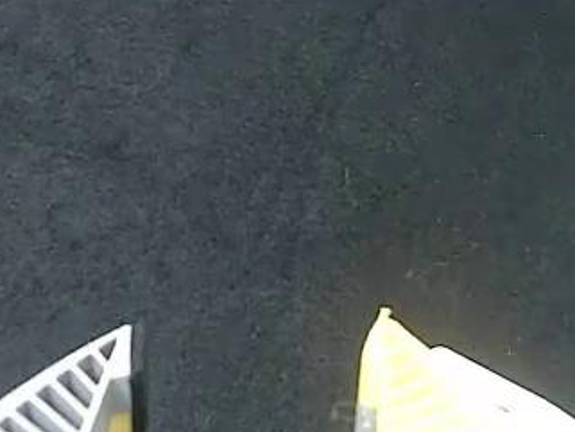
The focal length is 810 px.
Which is more close to camera, the spot at (119, 400) or the spot at (572, 106)? The spot at (119, 400).
What distance is there between the spot at (248, 22) and the spot at (527, 321)? Give it in cm. Write numbers in words. Fourteen centimetres.
Depth comparison between the spot at (565, 8) and the spot at (527, 321): which is farther? The spot at (565, 8).
